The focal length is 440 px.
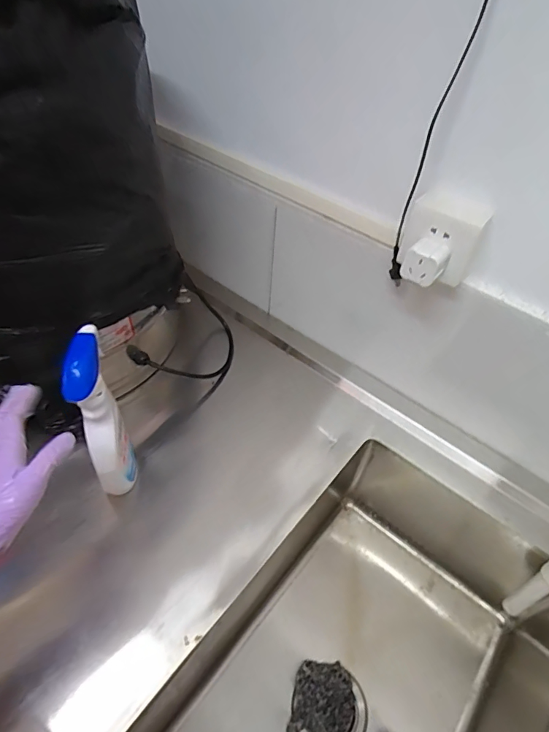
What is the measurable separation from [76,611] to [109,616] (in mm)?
63

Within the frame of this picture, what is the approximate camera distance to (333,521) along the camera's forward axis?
84.7 cm

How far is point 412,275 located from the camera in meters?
0.542

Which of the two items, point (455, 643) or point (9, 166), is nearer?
point (9, 166)

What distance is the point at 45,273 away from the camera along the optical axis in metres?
0.571

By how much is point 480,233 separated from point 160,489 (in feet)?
2.536

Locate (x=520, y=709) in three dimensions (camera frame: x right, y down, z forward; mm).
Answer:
(357, 499, 635)

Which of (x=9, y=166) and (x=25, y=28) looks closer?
(x=25, y=28)

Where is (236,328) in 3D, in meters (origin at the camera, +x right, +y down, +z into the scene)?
(-0.080, -0.079, 0.916)

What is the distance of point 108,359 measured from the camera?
26.57 inches

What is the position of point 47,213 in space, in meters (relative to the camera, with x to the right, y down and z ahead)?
(-0.259, -0.173, 0.498)

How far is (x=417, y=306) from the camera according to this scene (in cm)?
64.5

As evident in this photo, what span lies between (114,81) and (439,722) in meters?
0.966

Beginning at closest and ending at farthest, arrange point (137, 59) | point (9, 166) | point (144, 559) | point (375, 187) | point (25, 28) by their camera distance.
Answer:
point (25, 28), point (9, 166), point (137, 59), point (144, 559), point (375, 187)

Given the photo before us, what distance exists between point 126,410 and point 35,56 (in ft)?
1.738

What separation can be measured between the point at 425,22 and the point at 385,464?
35.06 inches

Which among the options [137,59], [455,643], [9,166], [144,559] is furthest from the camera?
[144,559]

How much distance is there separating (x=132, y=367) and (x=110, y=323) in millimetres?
106

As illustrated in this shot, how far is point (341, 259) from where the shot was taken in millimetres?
710

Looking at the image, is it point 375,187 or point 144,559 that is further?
point 375,187

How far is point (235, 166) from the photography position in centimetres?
71.0

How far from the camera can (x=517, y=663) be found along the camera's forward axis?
2.249ft

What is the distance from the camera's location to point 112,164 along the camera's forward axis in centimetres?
50.8
